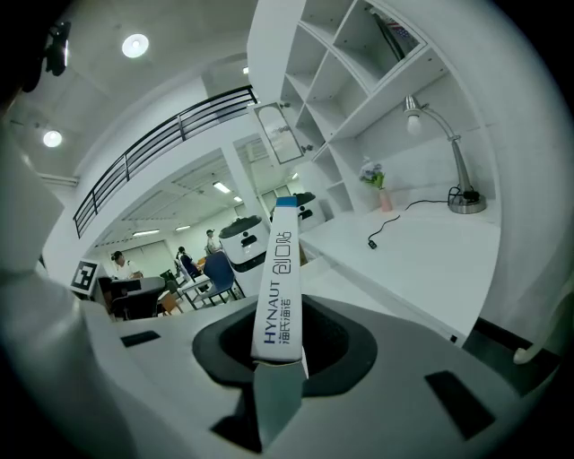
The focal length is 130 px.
Prompt: From the camera's point of view, is the point at x=388, y=134 or the point at x=256, y=108 farther away?
Response: point at x=256, y=108

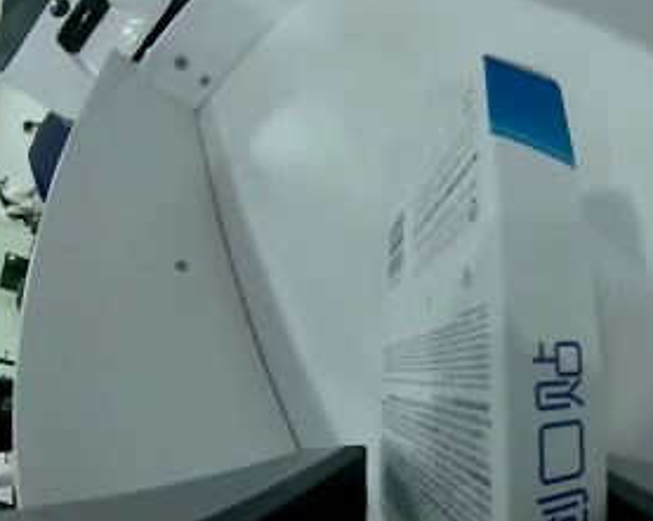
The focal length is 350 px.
Prompt: From the camera's point of view, is the point at x=144, y=437 or the point at x=368, y=41 farther away?
Response: point at x=368, y=41

